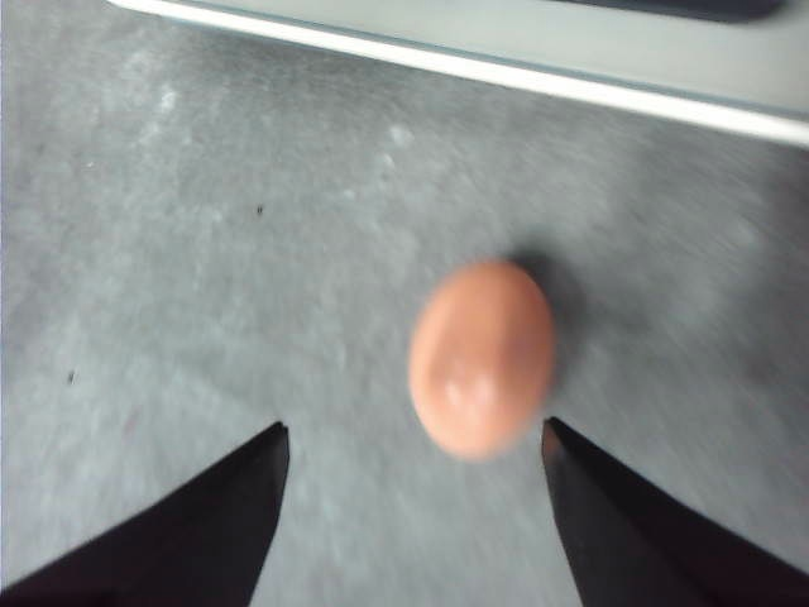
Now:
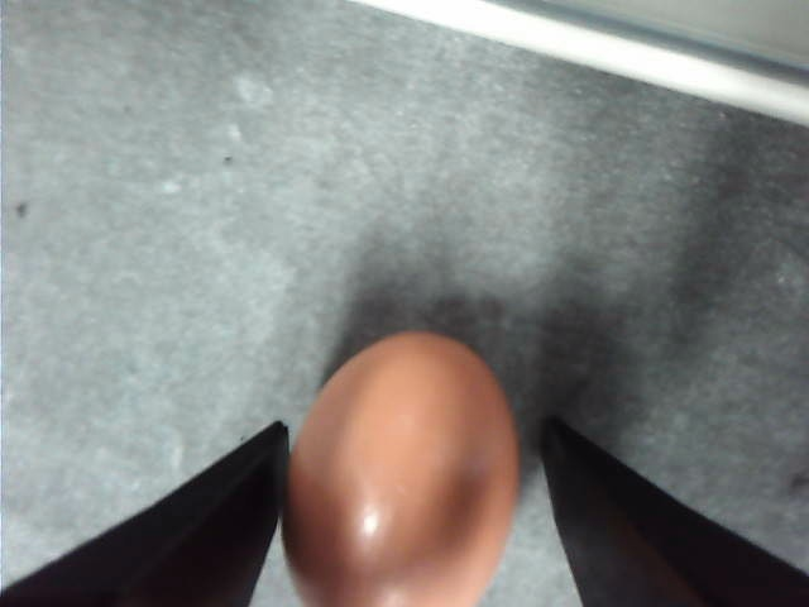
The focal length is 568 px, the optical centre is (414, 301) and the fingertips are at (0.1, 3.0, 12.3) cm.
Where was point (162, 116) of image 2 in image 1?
[346, 152]
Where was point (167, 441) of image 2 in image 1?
[336, 349]
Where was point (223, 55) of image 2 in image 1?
[384, 114]
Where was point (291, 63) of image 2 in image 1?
[424, 118]
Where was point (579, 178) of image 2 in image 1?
[600, 176]
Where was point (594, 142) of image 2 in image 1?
[611, 154]
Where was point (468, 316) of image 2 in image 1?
[528, 264]
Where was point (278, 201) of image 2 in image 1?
[413, 199]
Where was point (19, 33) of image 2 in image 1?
[267, 108]
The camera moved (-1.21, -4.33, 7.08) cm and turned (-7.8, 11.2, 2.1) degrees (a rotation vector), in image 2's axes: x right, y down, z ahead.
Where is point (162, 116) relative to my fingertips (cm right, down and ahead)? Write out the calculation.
Same point in image 1: (346, 152)
Lens distortion: small
Corrected for the turn = (346, 152) rotated by (7.8, -11.2, -2.1) degrees = (215, 61)
Shift in y = 61 - 116 = -55 px
Pixels from centre = 61 - 301 = -240 px
Depth = (focal length · move down - pixels from centre · move ahead) / shift = (568 · (-4.33) - (-240) · 7.08) / (-55) = (-2459.44 - (-1699.2)) / (-55) = -760.24 / (-55) = 13.8 cm
Right of the camera = (x - centre x) · depth / focal length = (162 - 414) · 13.8 / 568 = -6.1 cm
Down from the camera = (y - centre y) · depth / focal length = (116 - 301) · 13.8 / 568 = -4.5 cm
From the fingertips = (right, down, depth) - fingertips = (-6.1, -4.5, 13.8) - (0.1, 3.0, 12.3) = (-6.2, -7.5, 1.5) cm
Between the fingers? no
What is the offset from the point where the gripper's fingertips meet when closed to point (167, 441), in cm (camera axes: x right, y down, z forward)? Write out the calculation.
Same point in image 1: (336, 349)
Lens distortion: small
Corrected for the turn = (336, 349) rotated by (7.8, -11.2, -2.1) degrees = (219, 277)
Shift in y = 277 - 441 = -164 px
Pixels from centre = 277 - 301 = -24 px
Depth = (focal length · move down - pixels from centre · move ahead) / shift = (568 · (-4.33) - (-24) · 7.08) / (-164) = (-2459.44 - (-169.92)) / (-164) = -2289.52 / (-164) = 14.0 cm
Right of the camera = (x - centre x) · depth / focal length = (167 - 414) · 14.0 / 568 = -6.1 cm
Down from the camera = (y - centre y) · depth / focal length = (441 - 301) · 14.0 / 568 = 3.5 cm
From the fingertips = (right, down, depth) - fingertips = (-6.1, 3.5, 14.0) - (0.1, 3.0, 12.3) = (-6.2, 0.5, 1.7) cm
Between the fingers? no
